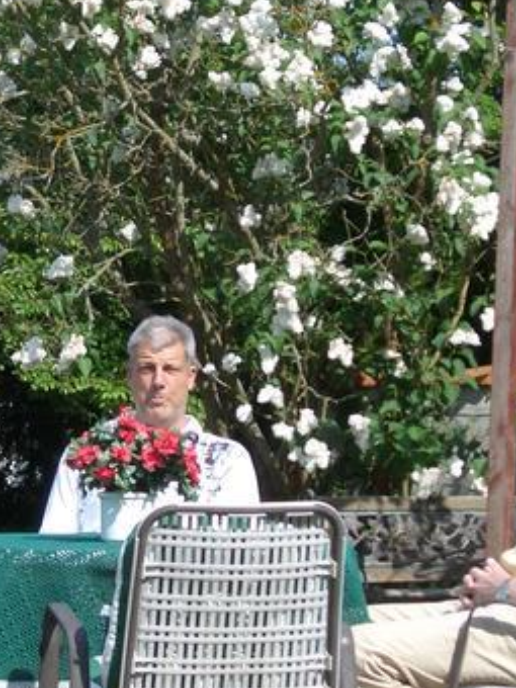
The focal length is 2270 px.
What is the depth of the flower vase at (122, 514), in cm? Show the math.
Edge pixels: (99, 507), (151, 507)
Actual size ≈ 14.1 cm
Size in pixels = 151 − 99 = 52 px
Depth = focal length × actual size ÷ size in pixels = 2270 × 14.1 ÷ 52 = 615.5 cm
